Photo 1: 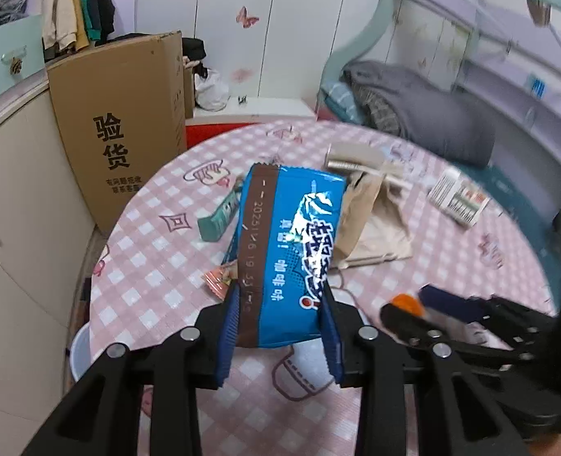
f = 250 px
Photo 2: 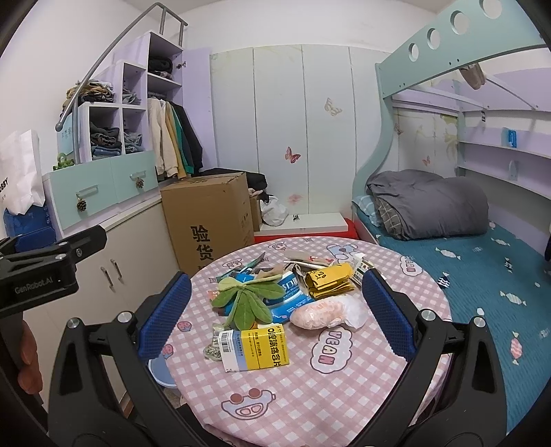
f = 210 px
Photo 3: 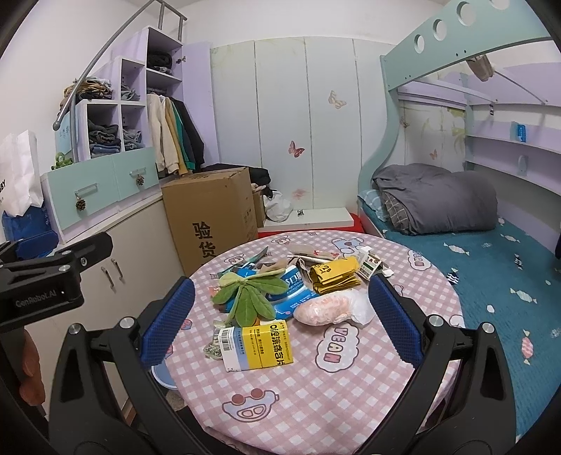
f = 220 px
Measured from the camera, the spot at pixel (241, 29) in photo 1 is 104 centimeters away.
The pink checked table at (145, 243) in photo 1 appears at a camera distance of 19 centimeters.
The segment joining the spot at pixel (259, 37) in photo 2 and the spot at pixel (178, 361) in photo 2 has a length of 204 centimeters.
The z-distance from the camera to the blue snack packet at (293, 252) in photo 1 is 11 centimeters.
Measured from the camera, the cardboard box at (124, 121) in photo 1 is 65 centimeters away.
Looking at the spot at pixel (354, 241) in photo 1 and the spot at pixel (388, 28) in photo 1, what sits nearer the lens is the spot at pixel (354, 241) in photo 1.
